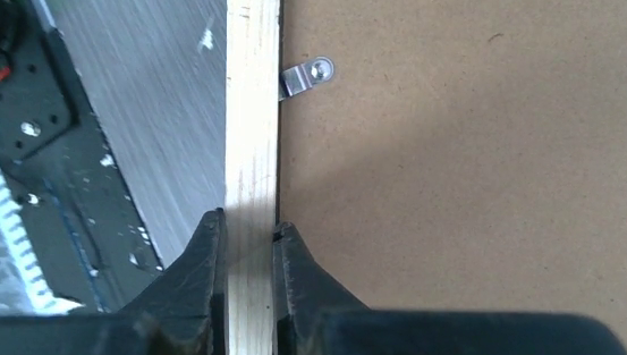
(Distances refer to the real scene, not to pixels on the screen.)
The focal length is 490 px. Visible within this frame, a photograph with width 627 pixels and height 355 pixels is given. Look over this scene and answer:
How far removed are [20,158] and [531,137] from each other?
13.20 inches

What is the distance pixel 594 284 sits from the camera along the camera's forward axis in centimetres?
16.8

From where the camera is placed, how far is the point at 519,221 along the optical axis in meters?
0.166

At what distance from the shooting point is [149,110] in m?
0.309

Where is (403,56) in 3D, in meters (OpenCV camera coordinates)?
(0.028, -0.039, 0.159)

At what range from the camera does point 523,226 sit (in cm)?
16.6

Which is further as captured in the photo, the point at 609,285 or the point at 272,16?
the point at 609,285

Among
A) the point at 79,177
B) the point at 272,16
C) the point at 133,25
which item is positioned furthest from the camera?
the point at 79,177

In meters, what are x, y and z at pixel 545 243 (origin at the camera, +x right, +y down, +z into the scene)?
(0.075, 0.021, 0.167)

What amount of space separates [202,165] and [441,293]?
0.181m

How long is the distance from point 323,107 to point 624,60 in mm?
95

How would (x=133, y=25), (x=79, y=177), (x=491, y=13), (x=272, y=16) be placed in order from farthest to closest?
(x=79, y=177) > (x=133, y=25) > (x=491, y=13) > (x=272, y=16)

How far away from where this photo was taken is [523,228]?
16.7cm

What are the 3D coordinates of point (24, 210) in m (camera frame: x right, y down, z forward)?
(-0.218, 0.025, 0.349)

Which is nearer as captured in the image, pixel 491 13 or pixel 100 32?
pixel 491 13

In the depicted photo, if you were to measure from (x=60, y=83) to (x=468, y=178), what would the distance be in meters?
0.283

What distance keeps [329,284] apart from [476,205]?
8.9cm

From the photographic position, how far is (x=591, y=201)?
16.6 centimetres

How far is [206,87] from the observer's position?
29.5 centimetres

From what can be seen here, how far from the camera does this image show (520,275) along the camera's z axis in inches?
6.62

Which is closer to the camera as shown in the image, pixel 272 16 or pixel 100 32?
pixel 272 16

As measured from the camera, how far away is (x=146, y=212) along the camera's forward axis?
1.050 ft

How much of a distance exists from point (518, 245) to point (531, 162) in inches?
1.07
